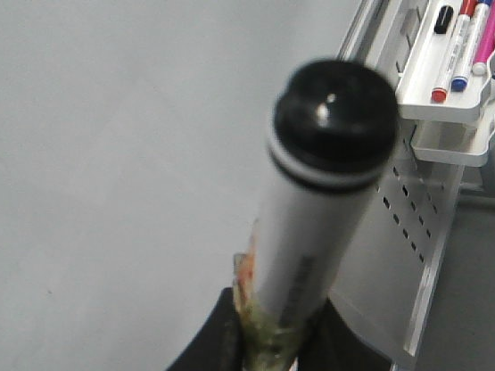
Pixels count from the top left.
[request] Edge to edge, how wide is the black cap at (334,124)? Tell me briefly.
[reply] Roughly 1.4 cm.
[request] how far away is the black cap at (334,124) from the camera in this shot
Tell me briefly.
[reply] About 4.9 cm.
